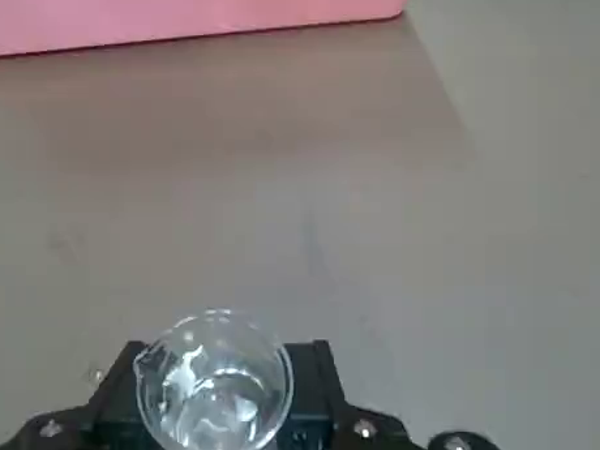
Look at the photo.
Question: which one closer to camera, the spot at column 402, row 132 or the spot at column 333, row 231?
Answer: the spot at column 333, row 231

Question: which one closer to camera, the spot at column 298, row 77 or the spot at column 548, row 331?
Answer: the spot at column 548, row 331

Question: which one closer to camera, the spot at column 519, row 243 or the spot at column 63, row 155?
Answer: the spot at column 519, row 243

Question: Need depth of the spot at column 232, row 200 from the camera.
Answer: 226 millimetres

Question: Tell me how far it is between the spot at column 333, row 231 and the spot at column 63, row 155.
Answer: 141 millimetres

